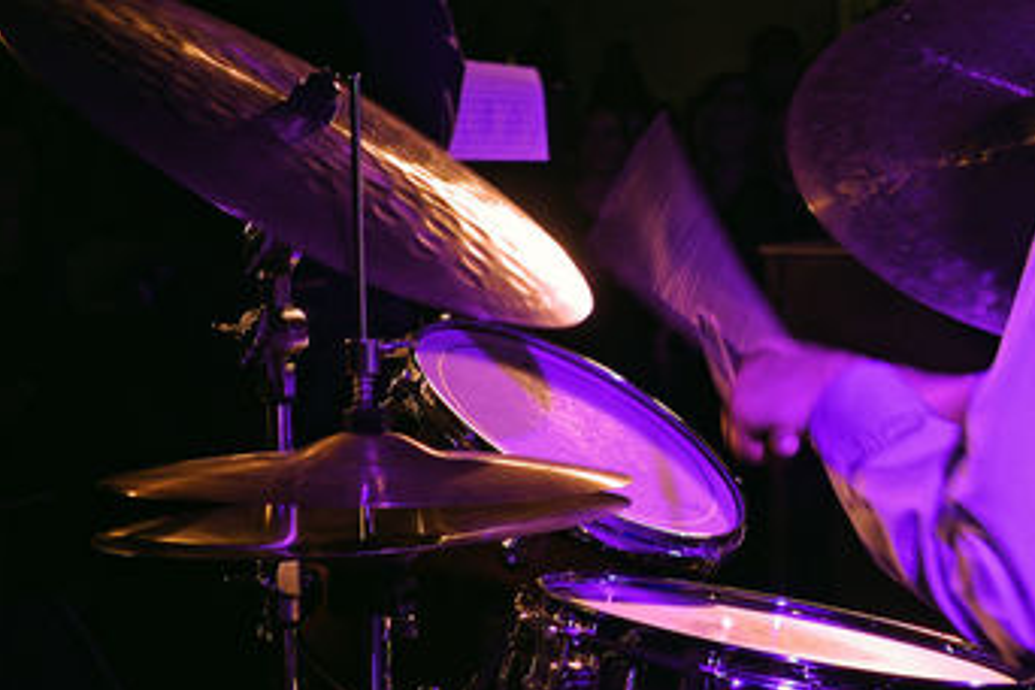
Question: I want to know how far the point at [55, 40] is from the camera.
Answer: Close to 1.22 m.

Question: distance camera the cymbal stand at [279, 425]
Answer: I'd say 1.55 m.

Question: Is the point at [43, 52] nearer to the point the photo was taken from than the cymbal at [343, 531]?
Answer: yes

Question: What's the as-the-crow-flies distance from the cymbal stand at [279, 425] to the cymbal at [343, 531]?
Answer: Straight line: 0.18 m.

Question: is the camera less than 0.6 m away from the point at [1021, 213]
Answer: no

